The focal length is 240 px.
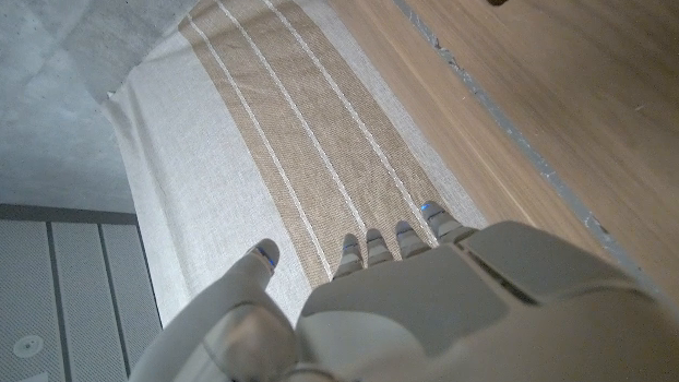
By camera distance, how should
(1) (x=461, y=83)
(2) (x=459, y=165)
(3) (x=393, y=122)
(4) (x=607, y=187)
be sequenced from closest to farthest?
1. (4) (x=607, y=187)
2. (1) (x=461, y=83)
3. (2) (x=459, y=165)
4. (3) (x=393, y=122)

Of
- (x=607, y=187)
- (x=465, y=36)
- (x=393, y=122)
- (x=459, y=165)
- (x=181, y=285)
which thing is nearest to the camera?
(x=607, y=187)

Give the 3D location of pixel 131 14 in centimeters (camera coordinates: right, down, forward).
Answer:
(-67.2, -52.2, 78.4)

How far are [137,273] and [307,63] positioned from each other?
148.3 cm

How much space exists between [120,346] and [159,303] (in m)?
0.853

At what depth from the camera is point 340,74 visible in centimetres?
59.5

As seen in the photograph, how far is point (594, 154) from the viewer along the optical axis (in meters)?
0.155

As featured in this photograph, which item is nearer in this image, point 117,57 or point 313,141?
point 313,141

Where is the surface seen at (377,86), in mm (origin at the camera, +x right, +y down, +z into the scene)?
(84, -215, 558)

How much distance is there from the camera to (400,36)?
33.2cm

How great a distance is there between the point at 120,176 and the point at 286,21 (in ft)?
3.876

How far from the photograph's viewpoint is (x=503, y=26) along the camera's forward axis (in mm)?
164

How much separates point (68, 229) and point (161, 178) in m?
1.007

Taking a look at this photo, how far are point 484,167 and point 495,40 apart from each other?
0.175 metres

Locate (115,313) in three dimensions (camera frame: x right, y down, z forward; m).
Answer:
(-1.147, 0.578, 1.191)

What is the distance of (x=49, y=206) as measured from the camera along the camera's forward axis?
3.780 ft

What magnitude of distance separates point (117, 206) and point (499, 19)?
1853 mm

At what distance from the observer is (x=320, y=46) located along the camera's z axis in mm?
629

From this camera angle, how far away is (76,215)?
1.264m

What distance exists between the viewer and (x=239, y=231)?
61.1cm

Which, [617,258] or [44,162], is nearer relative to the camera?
[617,258]

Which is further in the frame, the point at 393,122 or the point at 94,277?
the point at 94,277

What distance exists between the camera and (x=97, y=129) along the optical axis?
3.262 feet
